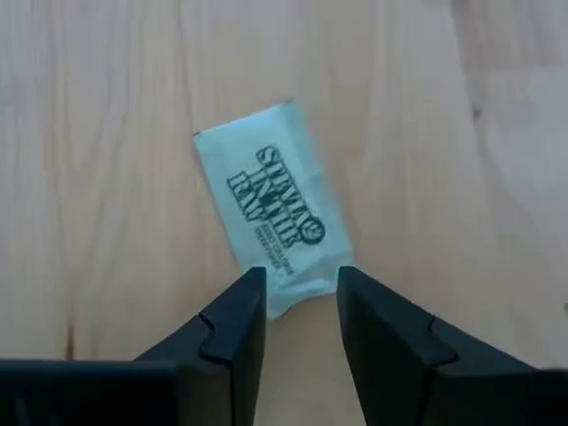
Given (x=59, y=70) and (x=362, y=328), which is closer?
(x=362, y=328)

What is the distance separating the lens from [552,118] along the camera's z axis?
142mm

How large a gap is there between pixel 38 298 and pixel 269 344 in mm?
71

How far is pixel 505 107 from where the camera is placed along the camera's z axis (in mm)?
140

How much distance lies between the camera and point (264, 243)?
0.388 feet

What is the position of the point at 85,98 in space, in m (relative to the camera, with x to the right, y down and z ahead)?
(-0.064, -0.037, 0.118)

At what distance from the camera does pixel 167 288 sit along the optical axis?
0.114 m

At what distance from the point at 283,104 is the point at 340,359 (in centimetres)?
8.3

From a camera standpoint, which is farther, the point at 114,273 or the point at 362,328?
the point at 114,273

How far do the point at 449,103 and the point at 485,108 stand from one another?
13 millimetres

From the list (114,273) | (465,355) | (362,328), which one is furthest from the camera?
(114,273)

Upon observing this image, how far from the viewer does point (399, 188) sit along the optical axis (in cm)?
13.0

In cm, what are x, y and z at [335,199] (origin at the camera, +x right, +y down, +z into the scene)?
(1.6, -0.4, 12.5)

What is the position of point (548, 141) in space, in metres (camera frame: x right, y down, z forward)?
(0.092, -0.025, 0.140)

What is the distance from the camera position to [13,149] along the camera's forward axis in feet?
0.371

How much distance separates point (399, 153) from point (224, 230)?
0.064 m

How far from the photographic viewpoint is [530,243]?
13.4 cm

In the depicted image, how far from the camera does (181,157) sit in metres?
0.120

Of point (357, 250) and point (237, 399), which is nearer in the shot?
point (237, 399)

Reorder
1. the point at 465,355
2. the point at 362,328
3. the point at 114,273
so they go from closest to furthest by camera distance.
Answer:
the point at 465,355, the point at 362,328, the point at 114,273

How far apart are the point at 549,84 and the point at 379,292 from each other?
0.368ft

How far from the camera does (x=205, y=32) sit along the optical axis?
127mm
